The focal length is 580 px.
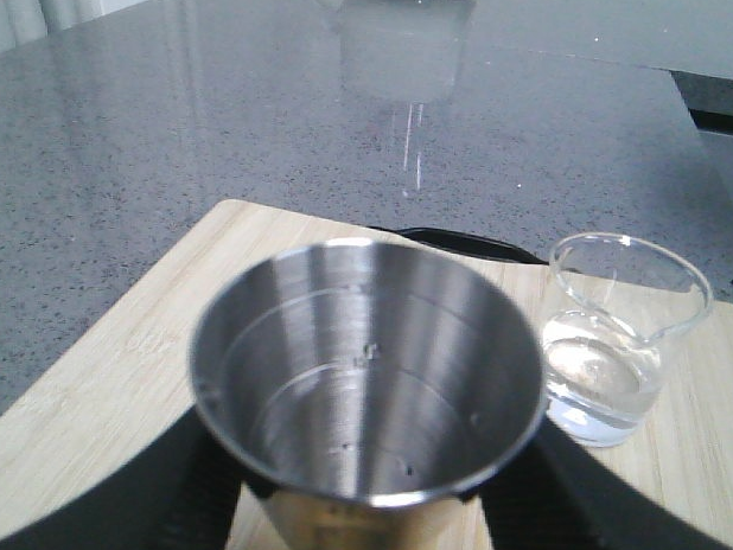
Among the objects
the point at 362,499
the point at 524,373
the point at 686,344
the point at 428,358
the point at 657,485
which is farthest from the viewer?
the point at 686,344

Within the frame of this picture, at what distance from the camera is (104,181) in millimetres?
368

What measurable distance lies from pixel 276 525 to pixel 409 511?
0.094 ft

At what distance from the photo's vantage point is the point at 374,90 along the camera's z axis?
0.533 m

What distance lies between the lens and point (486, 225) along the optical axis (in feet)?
1.176

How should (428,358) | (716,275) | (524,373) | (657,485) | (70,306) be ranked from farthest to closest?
(716,275) > (70,306) > (657,485) > (428,358) > (524,373)

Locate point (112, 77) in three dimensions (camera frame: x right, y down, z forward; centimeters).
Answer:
(-22.2, -17.3, 51.0)

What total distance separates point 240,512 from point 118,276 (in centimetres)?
15.7

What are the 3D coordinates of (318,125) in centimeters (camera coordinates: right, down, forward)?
(-3.8, -11.9, 46.1)

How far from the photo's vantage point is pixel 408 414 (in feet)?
0.407

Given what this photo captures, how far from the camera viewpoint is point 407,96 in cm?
52.5

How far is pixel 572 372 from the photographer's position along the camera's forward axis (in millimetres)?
216

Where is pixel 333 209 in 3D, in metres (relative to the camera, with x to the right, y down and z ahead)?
(-0.020, -0.041, 0.362)

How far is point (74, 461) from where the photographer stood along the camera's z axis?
0.633ft

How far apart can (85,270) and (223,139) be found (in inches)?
6.60

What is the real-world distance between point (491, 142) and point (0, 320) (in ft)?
1.140

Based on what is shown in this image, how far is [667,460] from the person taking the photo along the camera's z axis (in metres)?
0.207

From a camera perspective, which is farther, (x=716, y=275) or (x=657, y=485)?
(x=716, y=275)

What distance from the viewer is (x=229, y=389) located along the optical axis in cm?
9.9

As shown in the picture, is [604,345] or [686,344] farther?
[686,344]

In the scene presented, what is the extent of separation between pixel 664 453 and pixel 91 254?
10.92 inches

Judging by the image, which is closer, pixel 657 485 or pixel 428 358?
pixel 428 358
